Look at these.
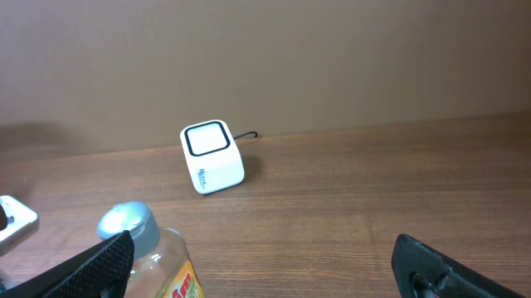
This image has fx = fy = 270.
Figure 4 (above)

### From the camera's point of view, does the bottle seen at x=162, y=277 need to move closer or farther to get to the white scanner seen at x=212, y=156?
Farther.

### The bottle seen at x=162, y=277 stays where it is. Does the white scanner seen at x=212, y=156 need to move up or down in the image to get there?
Down.

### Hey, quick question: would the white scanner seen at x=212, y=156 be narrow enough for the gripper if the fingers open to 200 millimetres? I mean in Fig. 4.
Yep.

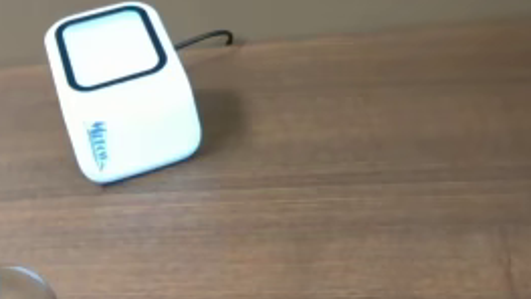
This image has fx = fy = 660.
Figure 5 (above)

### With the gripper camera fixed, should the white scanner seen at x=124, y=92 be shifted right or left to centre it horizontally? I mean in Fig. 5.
Right.

